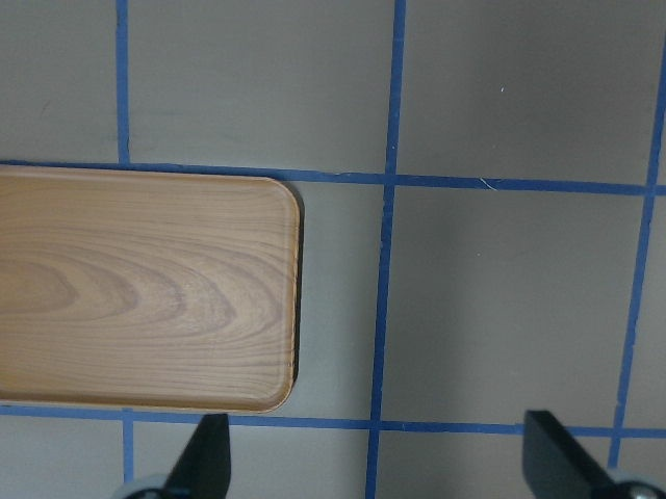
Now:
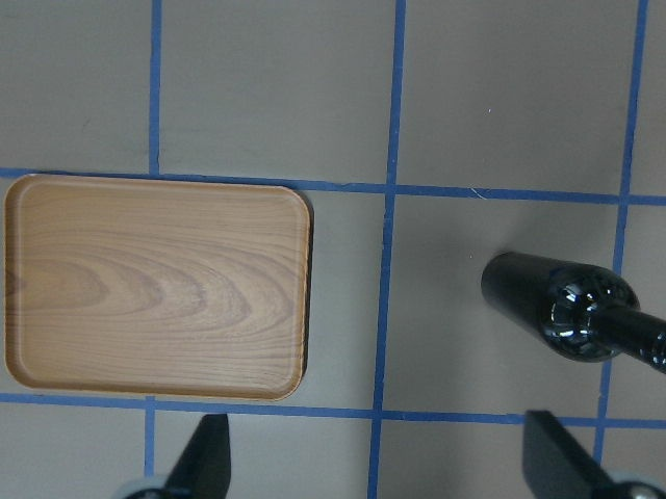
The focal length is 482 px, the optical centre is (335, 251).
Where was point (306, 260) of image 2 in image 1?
[296, 259]
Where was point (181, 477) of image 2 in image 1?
on the gripper
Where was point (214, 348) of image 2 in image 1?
[196, 356]
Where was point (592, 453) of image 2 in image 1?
[605, 463]
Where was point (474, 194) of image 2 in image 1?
[483, 185]
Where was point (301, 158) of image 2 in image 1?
[289, 145]
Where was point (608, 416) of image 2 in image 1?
[625, 425]
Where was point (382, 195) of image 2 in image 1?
[380, 187]
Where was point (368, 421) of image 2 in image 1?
[366, 432]
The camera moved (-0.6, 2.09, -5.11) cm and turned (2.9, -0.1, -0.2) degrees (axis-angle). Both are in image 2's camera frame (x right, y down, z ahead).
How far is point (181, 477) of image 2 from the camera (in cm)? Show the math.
Match in image 1: it moves with the camera, so can't triangulate
Depth by eye ≈ 11.4 cm
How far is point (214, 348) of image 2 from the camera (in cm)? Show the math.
Match in image 1: (196, 356)
Lens distortion: small
With the camera's turn undone = (196, 356) rotated by (-2.9, 0.1, 0.2) degrees = (195, 381)
Disparity in y = 381 - 348 = 33 px
Pixels from centre = 381 - 251 = 130 px
Depth = (focal length × move down - pixels from centre × move ahead) / disparity = (482 × 2.09 - 130 × (-5.11)) / 33 = (1007.38 - (-664.3)) / 33 = 1671.68 / 33 = 50.7 cm
